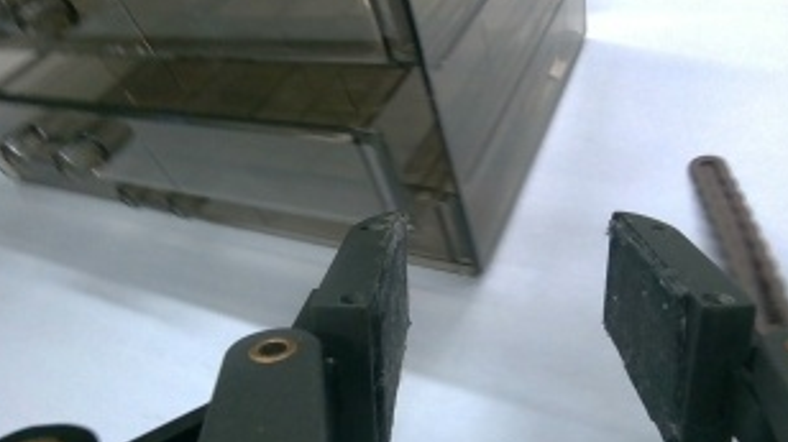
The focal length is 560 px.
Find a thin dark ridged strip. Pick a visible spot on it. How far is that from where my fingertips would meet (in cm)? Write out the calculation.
Where the fingertips would meet: pixel (508, 261), depth ≈ 11.2 cm
Thin dark ridged strip: pixel (743, 241), depth ≈ 14.7 cm
Ahead = object depth − fingertip depth = 14.7 − 11.2 = 3.5 cm
Right of the fingertips ≈ 6.5 cm
Down from the fingertips ≈ -0.3 cm
Straight-line distance = √(ahead² + right² + down²) = √(3.5² + 6.5² + (-0.3)²) = 7.4 cm
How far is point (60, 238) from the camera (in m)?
0.221
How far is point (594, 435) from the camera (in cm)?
12.8
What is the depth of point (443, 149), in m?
0.127
